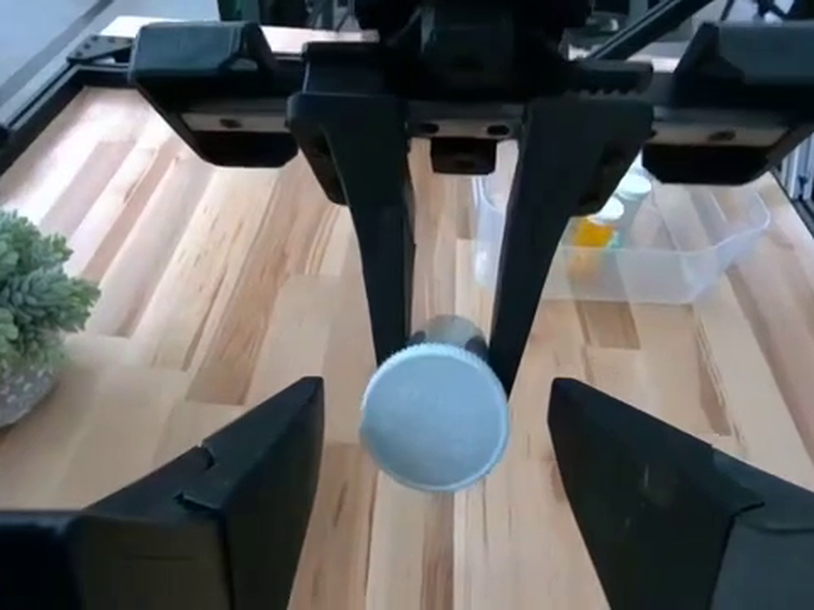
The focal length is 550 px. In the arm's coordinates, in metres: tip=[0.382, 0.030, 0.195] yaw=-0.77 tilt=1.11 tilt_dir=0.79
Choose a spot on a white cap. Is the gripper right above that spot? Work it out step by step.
White cap: pixel (434, 415)
Where the gripper would land: (447, 405)
Error right in the image ≈ -0.003 m
Error up in the image ≈ -0.007 m
Image right, in the arm's axes = (cos(yaw), sin(yaw)) = (cos(-0.77), sin(-0.77)) = (0.718, -0.696)
Image up, in the arm's axes = (-sin(yaw), cos(yaw)) = (0.696, 0.718)
Move = error right × image right + error up × image up = -0.003 × (0.718, -0.696) + (-0.007) × (0.696, 0.718) = (-0.007, -0.003) m
Target = tip + move = (0.382, 0.030) + (-0.007, -0.003) = (0.375, 0.027) m
Distance to move = √((-0.007)² + (-0.003)²) = 0.008 m
Lined up (within 0.02 m)? 0.008 < 0.02, so yes
